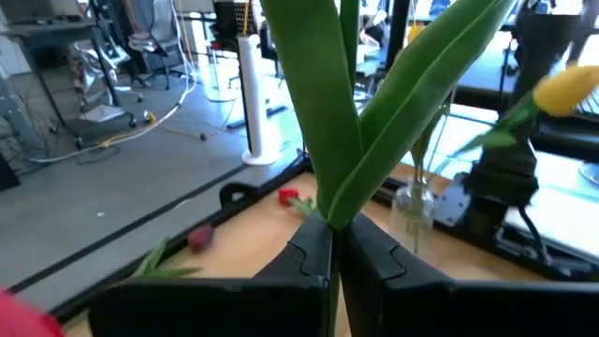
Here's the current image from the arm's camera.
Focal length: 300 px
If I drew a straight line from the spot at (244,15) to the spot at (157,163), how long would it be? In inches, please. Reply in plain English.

From the spot at (244,15) to the spot at (157,163) it is 52.3 in.

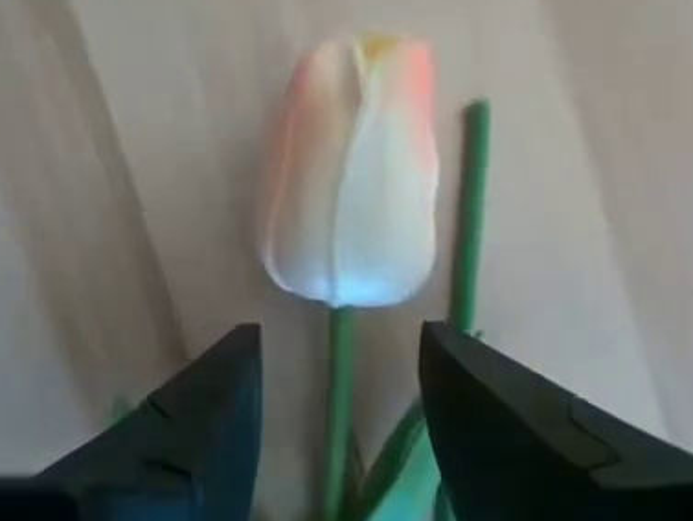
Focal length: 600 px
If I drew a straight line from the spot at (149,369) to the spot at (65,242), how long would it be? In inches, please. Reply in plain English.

From the spot at (149,369) to the spot at (65,242) it is 1.5 in.

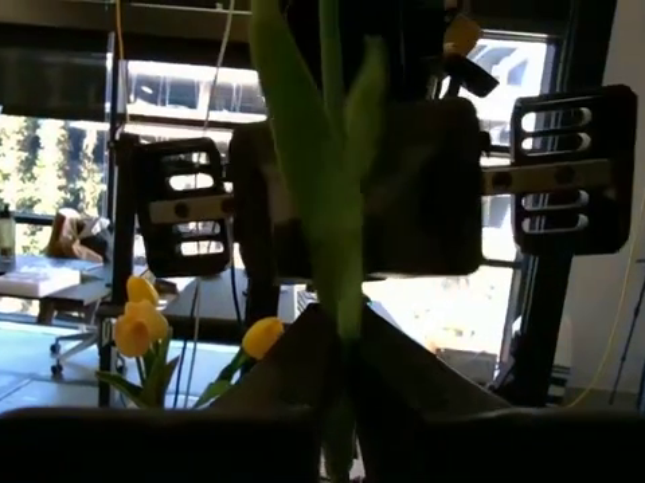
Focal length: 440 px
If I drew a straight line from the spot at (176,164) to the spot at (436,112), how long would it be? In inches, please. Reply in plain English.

From the spot at (176,164) to the spot at (436,112) it is 4.3 in.

